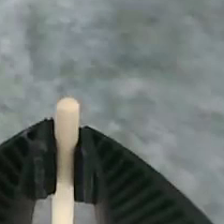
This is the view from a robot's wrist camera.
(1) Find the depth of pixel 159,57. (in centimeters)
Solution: 14.8 cm.
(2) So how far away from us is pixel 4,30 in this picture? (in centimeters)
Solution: 14.0 cm.
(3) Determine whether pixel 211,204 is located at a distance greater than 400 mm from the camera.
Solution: No.
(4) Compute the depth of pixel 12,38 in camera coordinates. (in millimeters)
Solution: 142 mm.
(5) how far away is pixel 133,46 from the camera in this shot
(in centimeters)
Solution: 14.6 cm.
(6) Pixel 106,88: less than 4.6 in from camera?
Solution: No.
